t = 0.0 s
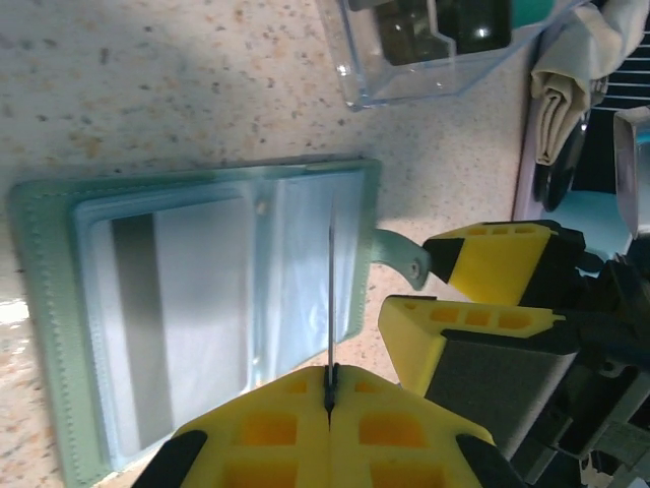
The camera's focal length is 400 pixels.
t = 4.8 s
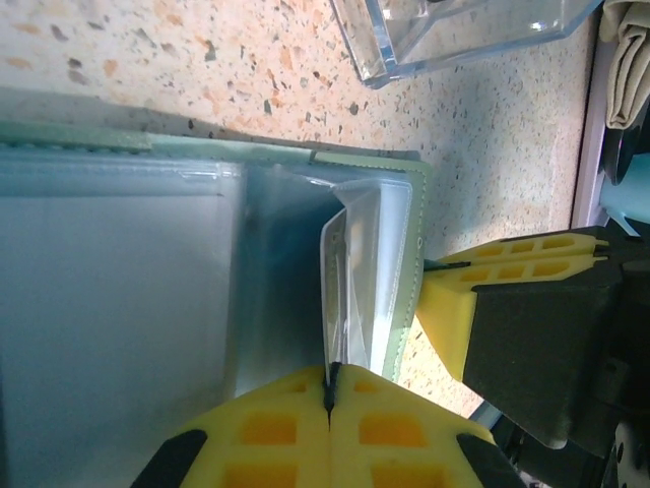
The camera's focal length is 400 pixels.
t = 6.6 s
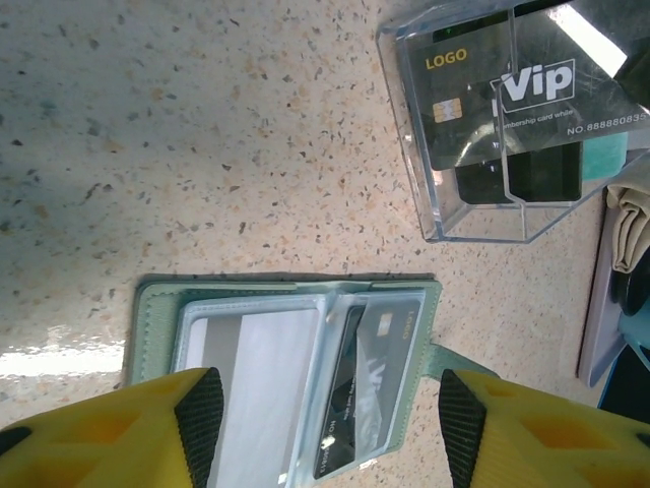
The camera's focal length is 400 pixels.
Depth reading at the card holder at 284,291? about 15.7 cm
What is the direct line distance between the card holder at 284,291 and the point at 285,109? about 6.8 cm
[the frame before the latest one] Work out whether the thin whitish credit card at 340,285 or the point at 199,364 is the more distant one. the thin whitish credit card at 340,285
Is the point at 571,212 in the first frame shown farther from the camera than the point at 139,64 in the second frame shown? yes
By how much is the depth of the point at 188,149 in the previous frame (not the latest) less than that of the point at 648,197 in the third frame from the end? 6.2 cm
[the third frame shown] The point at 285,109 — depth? about 13.9 cm
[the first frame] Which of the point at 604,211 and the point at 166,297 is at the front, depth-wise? the point at 166,297
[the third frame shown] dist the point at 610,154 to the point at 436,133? about 8.6 cm
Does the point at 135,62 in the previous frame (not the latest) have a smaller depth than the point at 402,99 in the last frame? yes
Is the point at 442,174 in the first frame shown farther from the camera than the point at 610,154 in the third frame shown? yes
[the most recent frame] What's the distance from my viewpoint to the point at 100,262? about 11.4 cm
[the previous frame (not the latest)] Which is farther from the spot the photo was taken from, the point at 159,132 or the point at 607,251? the point at 607,251
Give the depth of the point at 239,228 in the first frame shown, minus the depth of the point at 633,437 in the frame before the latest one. 3.9 cm
